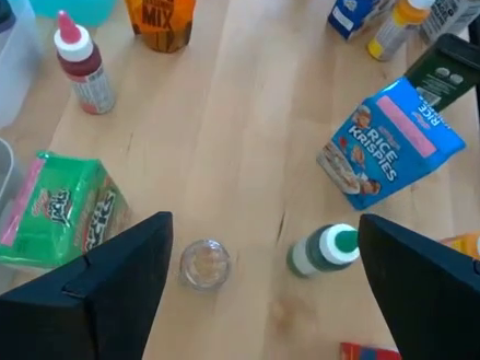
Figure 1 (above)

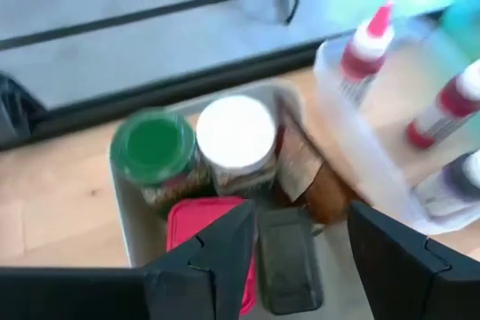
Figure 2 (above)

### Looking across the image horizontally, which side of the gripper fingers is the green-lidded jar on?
left

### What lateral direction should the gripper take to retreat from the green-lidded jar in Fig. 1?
left

